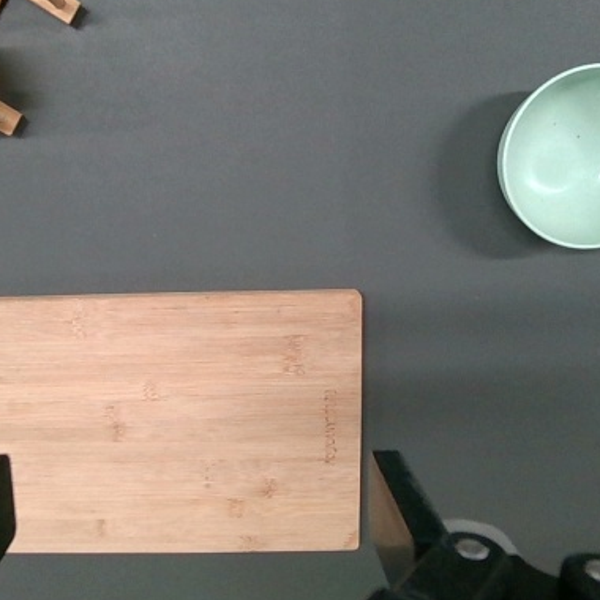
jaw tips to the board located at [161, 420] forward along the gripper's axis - 0.362 m.
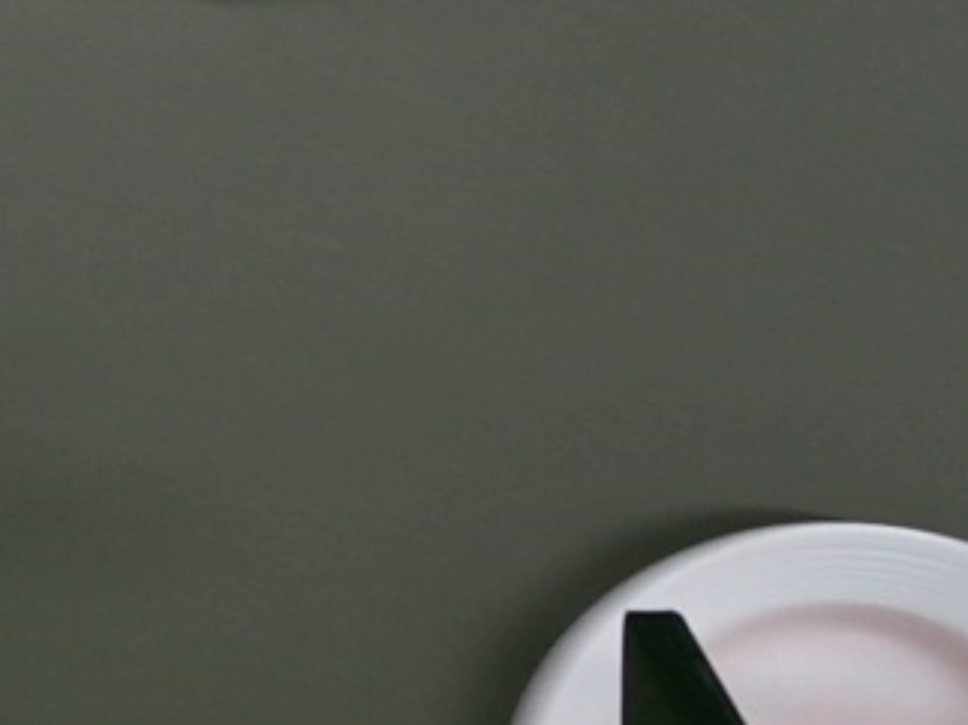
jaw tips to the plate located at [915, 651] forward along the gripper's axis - 0.224 m.
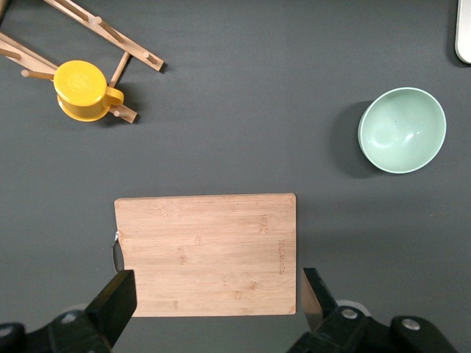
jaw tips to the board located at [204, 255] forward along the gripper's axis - 0.363 m.
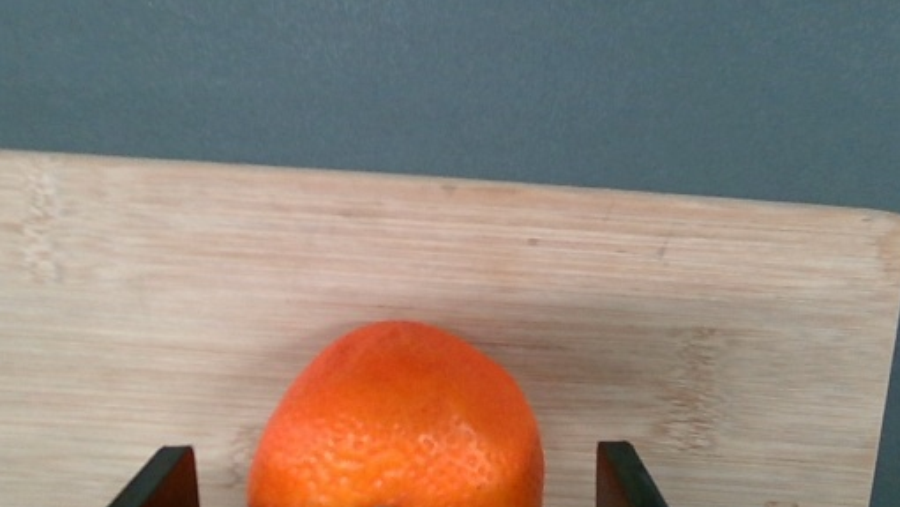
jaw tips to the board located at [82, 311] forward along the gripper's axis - 0.029 m.
